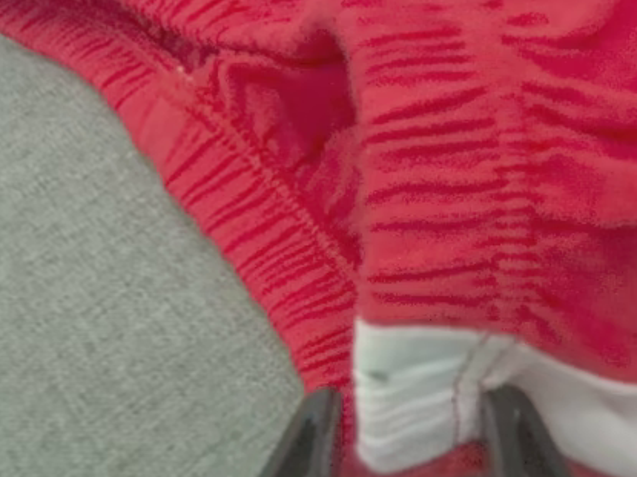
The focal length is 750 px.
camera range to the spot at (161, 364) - 128 millimetres
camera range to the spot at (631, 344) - 100 millimetres
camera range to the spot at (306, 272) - 135 millimetres
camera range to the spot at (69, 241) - 152 millimetres
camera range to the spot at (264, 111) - 161 millimetres
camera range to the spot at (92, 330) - 136 millimetres
